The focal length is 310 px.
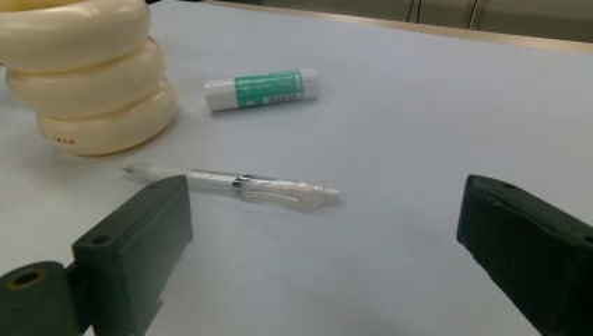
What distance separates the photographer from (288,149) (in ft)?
0.720

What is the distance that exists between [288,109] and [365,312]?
0.570 feet

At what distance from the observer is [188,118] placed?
0.260 meters

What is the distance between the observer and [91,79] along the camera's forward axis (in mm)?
189

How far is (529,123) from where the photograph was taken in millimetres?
223

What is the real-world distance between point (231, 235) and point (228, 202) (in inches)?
1.00

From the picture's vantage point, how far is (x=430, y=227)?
0.530 feet

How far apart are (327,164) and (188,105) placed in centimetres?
15.1

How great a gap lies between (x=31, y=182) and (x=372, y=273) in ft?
0.762

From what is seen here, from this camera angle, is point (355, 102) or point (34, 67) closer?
point (34, 67)

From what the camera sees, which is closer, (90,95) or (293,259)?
(293,259)

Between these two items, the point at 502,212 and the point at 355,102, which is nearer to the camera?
the point at 502,212

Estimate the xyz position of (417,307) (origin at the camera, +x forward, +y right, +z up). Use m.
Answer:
(0.131, 0.053, -0.061)

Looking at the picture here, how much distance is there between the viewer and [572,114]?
0.228 m

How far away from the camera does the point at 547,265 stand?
64 millimetres

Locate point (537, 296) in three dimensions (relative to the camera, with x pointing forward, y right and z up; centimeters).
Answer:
(6.7, 5.4, -2.9)

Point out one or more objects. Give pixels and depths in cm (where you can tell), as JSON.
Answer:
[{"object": "clear pen", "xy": [234, 185]}, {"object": "green-and-white glue stick", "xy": [262, 88], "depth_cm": 25.3}]

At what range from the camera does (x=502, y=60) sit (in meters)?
0.302
